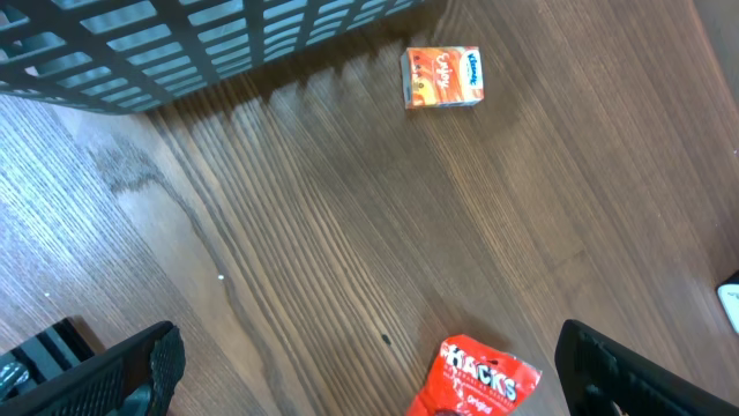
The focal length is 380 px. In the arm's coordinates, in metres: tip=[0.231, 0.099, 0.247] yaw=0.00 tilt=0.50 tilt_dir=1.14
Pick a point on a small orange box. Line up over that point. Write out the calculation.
Small orange box: pixel (442, 69)
Going straight down, the gripper lands at: (306, 244)
Gap right in the picture ≈ 0.121 m
Gap up in the picture ≈ 0.162 m
Picture right, in the arm's axes = (cos(yaw), sin(yaw)) = (cos(0.00), sin(0.00)) = (1.000, 0.000)
Picture up, in the arm's axes = (-sin(yaw), cos(yaw)) = (0.000, 1.000)
Move = gap right · picture right + gap up · picture up = 0.121 · (1.000, 0.000) + 0.162 · (0.000, 1.000) = (0.121, 0.162) m
Goal = tip + move = (0.231, 0.099) + (0.121, 0.162) = (0.352, 0.261) m
Length of the move = √(0.121² + 0.162²) = 0.202 m
Lined up before the move (within 0.02 m)? 0.202 ≥ 0.02, so no
